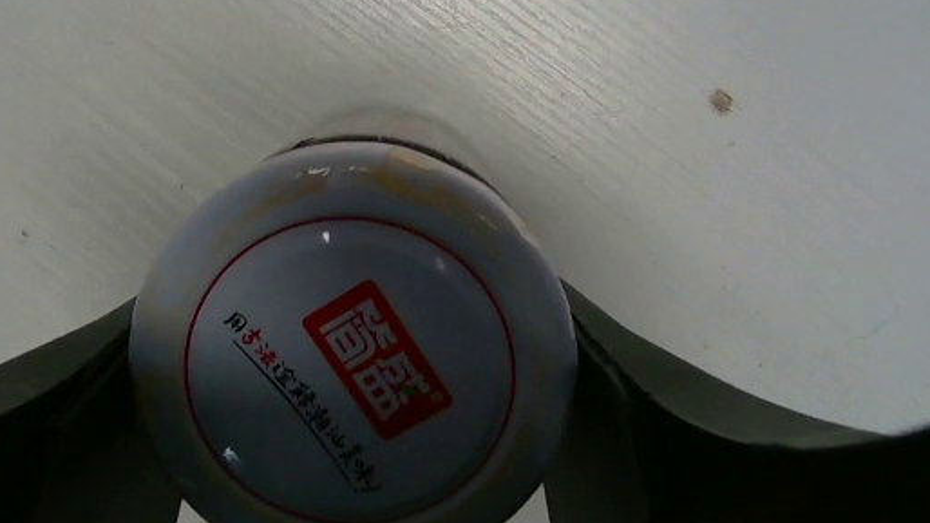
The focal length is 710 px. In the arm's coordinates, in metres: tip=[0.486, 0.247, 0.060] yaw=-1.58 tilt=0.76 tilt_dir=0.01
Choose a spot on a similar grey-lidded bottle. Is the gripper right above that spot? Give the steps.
Similar grey-lidded bottle: pixel (353, 346)
Where the gripper would land: (370, 281)
Offset right in the image ≈ 0.002 m
Offset up in the image ≈ 0.005 m, after correcting for the viewing angle (in raw pixels, the point is below the landing spot)
Image right, in the arm's axes = (cos(yaw), sin(yaw)) = (cos(-1.58), sin(-1.58)) = (-0.009, -1.000)
Image up, in the arm's axes = (-sin(yaw), cos(yaw)) = (1.000, -0.009)
Move = offset right · image right + offset up · image up = 0.002 · (-0.009, -1.000) + 0.005 · (1.000, -0.009) = (0.005, -0.002) m
Target = tip + move = (0.486, 0.247) + (0.005, -0.002) = (0.491, 0.245) m
Distance to move = √(0.005² + (-0.002)²) = 0.005 m
Lined up (within 0.02 m)? 0.005 < 0.02, so yes
